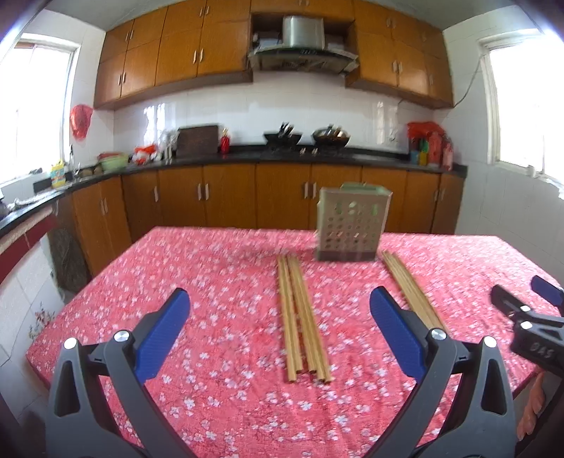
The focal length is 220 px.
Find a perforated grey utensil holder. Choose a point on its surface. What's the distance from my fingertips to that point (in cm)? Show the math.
Where the fingertips would meet: at (280, 286), depth: about 13.1 cm
Perforated grey utensil holder: at (353, 212), depth: about 37.4 cm
Ahead = object depth - fingertip depth = 37.4 - 13.1 = 24.3 cm
Right of the fingertips: about 13.0 cm
Down from the fingertips: about -6.7 cm
Straight-line distance = sqrt(ahead^2 + right^2 + down^2) = sqrt(24.3^2 + 13.0^2 + (-6.7)^2) = 28.4 cm
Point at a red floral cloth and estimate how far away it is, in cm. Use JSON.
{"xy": [222, 390], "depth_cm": 16.7}
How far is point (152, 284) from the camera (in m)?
0.32
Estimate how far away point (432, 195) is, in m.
1.52
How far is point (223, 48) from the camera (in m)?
1.23
